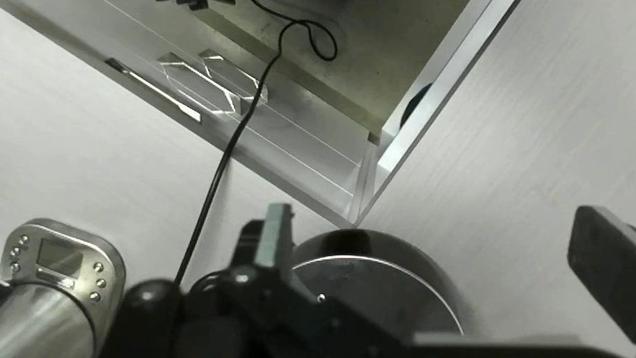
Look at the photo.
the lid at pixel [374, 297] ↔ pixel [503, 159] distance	22 centimetres
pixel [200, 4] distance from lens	60 centimetres
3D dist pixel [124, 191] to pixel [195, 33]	60 centimetres
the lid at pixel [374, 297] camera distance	53 centimetres
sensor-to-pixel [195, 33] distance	116 centimetres
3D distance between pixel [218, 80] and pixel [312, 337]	87 centimetres
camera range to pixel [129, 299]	11 centimetres
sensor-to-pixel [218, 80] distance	92 centimetres
